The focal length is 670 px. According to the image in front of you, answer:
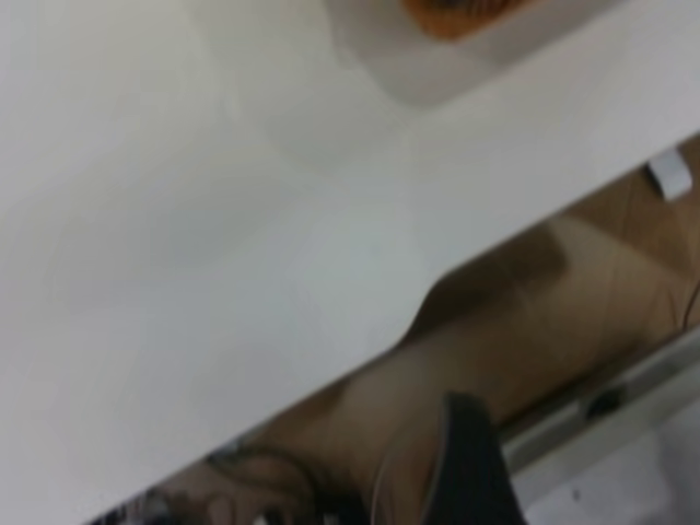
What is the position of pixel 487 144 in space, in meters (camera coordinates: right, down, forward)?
(0.088, -0.086, 0.457)

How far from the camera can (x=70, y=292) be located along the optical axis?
435 mm

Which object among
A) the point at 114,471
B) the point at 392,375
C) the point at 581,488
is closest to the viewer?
the point at 114,471

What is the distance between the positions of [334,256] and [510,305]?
0.960 m

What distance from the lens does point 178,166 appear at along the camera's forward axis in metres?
0.451

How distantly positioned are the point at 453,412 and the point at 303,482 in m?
1.211

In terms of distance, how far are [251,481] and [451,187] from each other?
0.952m

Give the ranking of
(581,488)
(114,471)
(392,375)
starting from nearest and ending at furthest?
(114,471), (581,488), (392,375)

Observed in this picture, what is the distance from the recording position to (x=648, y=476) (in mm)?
974

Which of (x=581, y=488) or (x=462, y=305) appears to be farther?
(x=462, y=305)

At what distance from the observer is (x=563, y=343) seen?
1.348 m

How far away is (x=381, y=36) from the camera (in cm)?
46.7

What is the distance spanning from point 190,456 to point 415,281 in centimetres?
18.0

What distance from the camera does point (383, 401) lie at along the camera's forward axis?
129.1 cm

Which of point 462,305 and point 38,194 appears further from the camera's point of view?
point 462,305

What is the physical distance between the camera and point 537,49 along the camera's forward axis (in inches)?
18.32

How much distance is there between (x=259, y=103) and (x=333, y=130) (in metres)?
0.053

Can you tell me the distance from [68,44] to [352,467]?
38.74 inches

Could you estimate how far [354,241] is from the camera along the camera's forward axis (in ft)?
1.467

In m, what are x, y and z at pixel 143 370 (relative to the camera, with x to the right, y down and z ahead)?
(-0.136, 0.064, 0.429)

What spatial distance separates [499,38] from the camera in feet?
1.529

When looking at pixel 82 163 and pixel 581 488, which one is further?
pixel 581 488

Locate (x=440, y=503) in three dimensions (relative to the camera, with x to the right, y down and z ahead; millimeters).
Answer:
(10, 30, 85)
